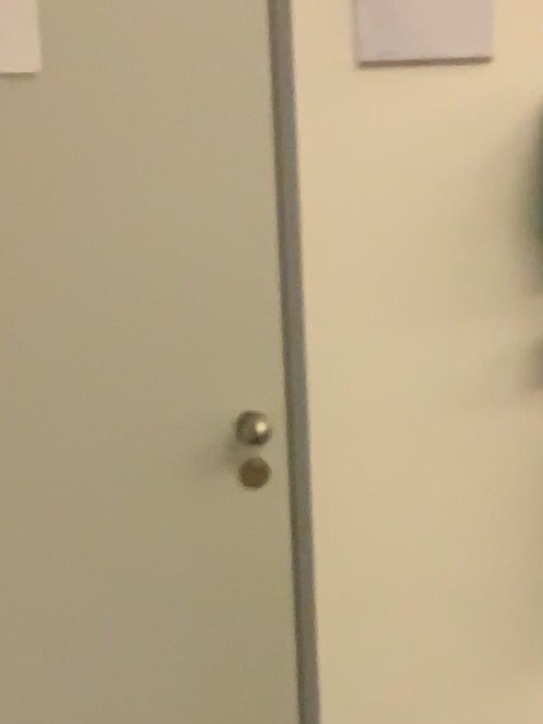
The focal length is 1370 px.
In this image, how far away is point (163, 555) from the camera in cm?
240

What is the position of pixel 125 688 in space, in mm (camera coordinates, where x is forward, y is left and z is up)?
(2445, 263, -588)

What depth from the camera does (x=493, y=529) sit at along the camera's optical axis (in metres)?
2.36

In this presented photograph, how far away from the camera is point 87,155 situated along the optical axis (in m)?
2.26

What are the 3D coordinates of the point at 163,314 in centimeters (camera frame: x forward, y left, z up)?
(231, 18, 8)

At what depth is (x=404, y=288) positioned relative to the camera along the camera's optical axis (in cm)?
230

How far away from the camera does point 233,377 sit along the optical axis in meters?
2.34

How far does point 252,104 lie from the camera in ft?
7.37

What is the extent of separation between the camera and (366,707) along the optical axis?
2.47 meters

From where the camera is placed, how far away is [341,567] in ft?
7.93

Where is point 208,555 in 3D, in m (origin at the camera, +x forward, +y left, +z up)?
(2.40, 0.11, -0.34)

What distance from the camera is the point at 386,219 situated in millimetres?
2280
